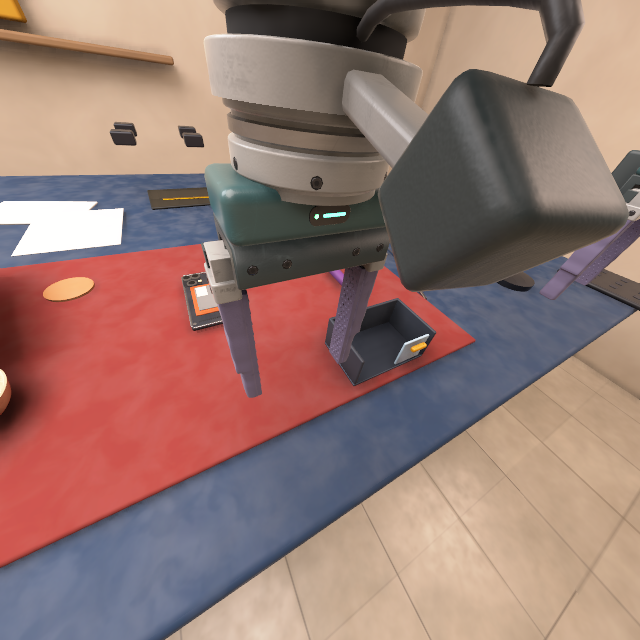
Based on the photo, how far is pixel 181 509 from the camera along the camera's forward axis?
23.3cm

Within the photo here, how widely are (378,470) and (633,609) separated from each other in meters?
1.265

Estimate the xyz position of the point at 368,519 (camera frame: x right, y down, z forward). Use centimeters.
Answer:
(17.2, 70.9, 83.6)

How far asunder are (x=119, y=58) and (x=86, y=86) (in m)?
0.212

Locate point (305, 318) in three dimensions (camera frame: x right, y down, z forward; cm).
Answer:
(-2.7, -0.3, 43.6)

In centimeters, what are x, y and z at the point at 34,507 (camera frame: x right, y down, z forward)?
(-26.5, 17.4, 21.8)

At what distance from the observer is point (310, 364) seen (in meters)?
0.363

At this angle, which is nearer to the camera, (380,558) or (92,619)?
(92,619)

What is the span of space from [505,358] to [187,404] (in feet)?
1.701

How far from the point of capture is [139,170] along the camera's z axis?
143.4 centimetres

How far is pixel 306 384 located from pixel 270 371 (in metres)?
0.057

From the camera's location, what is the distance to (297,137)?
0.224 feet

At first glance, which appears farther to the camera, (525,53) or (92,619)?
(525,53)

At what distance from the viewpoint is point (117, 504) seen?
22.5 centimetres

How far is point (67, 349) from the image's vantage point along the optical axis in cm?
34.1

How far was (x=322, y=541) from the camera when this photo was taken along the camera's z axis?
2.571 ft

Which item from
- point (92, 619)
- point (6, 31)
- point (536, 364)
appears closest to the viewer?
point (92, 619)

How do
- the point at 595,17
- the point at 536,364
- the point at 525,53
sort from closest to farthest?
the point at 536,364
the point at 595,17
the point at 525,53

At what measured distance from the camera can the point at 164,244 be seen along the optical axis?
0.591 meters

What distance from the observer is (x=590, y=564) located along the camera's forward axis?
807 millimetres

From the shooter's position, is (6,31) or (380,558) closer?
(380,558)

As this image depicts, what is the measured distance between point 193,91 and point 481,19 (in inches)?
73.44

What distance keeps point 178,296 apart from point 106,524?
33.3cm
